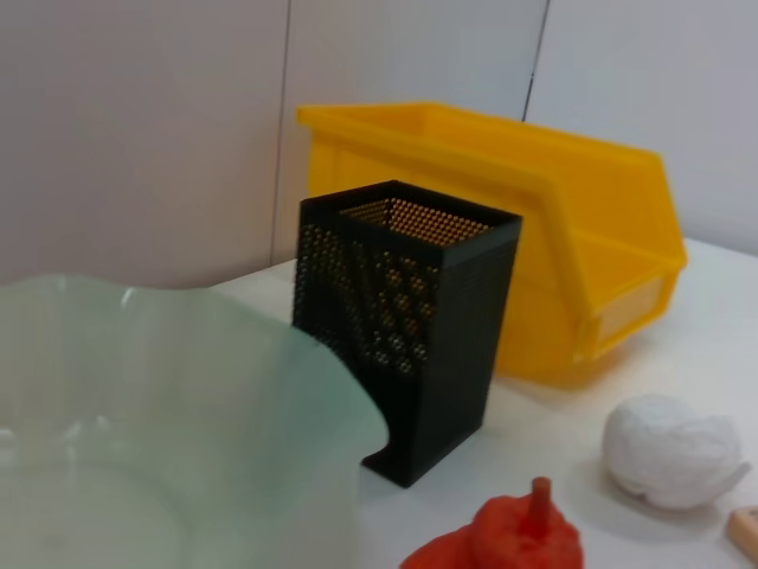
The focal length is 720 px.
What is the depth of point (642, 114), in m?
0.759
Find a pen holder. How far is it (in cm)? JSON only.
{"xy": [403, 321], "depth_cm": 28.4}
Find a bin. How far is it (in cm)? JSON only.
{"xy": [533, 237], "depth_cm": 37.0}
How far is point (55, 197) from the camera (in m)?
0.385
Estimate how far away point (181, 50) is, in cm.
41.5
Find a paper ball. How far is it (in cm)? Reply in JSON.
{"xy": [669, 451], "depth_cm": 30.3}
